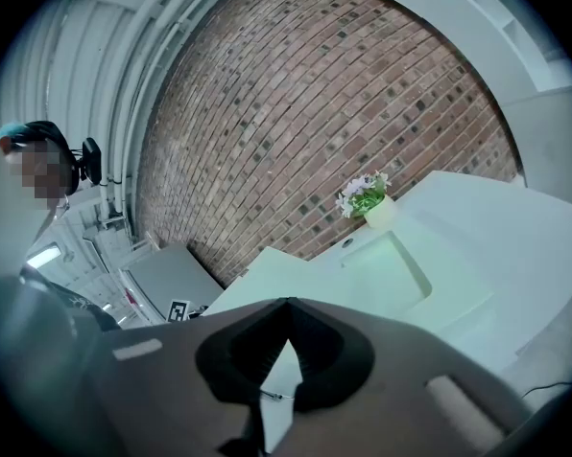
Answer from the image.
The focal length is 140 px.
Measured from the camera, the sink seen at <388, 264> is 13 in away.
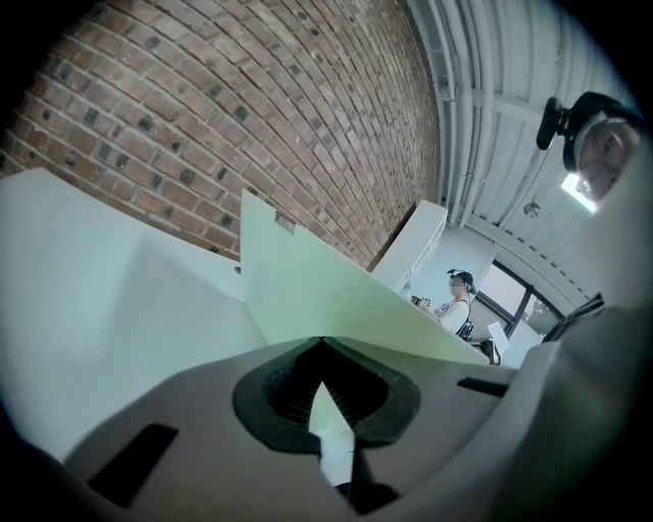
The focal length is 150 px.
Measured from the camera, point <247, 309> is 13 in away.
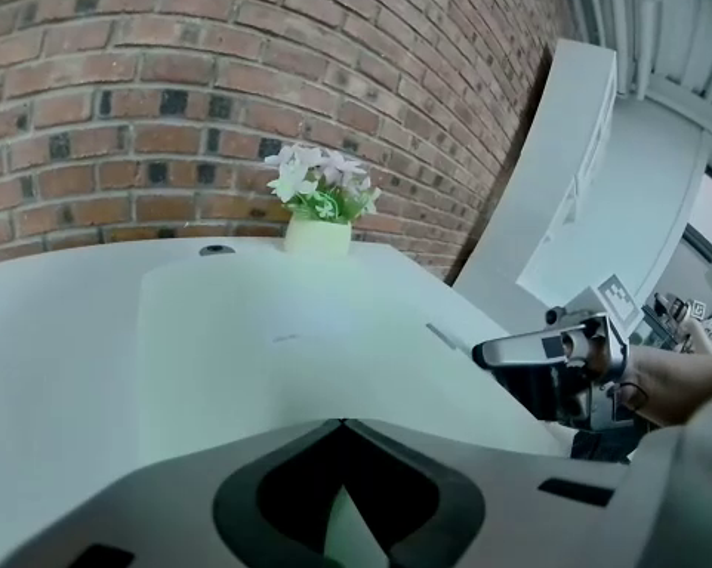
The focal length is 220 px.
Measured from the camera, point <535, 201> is 30 in away.
